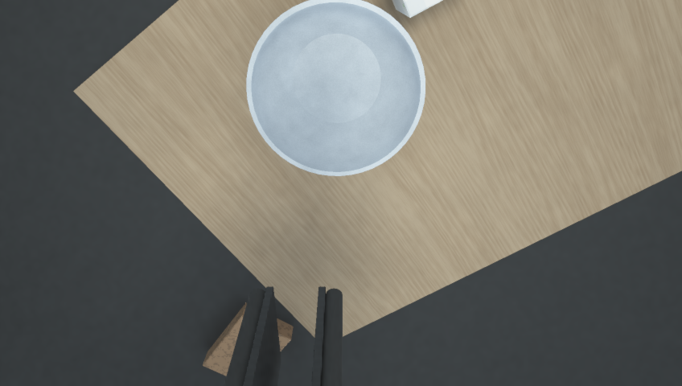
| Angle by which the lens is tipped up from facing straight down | 28 deg |
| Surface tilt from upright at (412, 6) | 89 deg |
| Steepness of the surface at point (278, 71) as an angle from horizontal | 48 deg |
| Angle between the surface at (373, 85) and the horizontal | 0 deg |
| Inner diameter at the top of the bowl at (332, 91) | 4 in |
